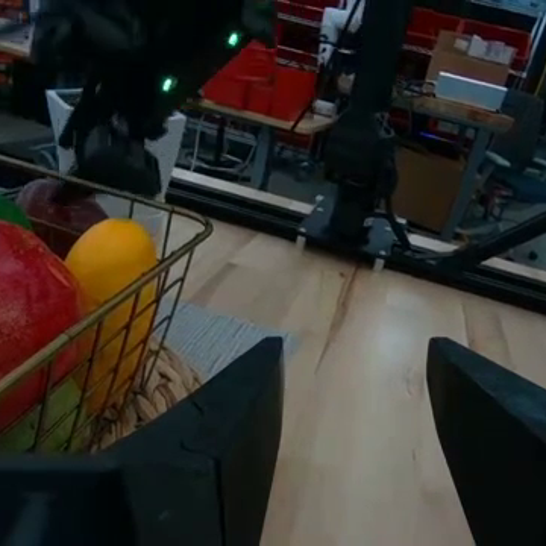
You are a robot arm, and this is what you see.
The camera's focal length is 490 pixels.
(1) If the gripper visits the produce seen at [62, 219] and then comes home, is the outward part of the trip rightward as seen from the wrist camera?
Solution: no
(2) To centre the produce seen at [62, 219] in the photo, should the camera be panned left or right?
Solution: left
